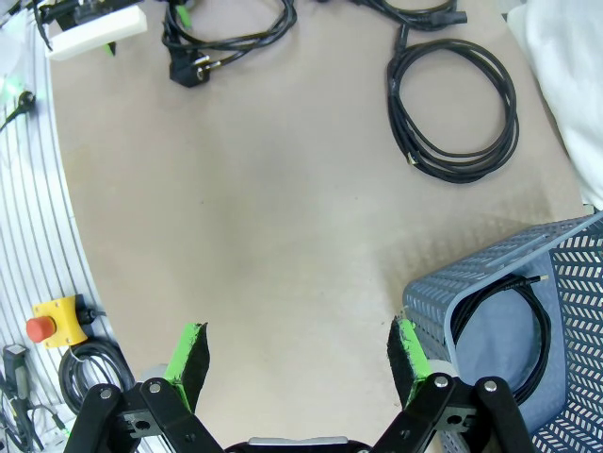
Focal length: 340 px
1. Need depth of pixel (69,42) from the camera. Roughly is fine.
That's 18 cm.
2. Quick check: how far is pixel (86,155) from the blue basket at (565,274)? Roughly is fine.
They're about 57 cm apart.
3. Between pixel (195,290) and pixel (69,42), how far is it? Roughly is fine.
I'd say 26 cm.
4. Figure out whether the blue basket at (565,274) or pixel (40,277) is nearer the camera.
The blue basket at (565,274) is closer to the camera.
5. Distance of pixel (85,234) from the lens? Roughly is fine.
It's 33 cm away.
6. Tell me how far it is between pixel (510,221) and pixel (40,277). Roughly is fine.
I get 70 cm.
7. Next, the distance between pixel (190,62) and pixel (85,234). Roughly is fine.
Straight line: 22 cm.
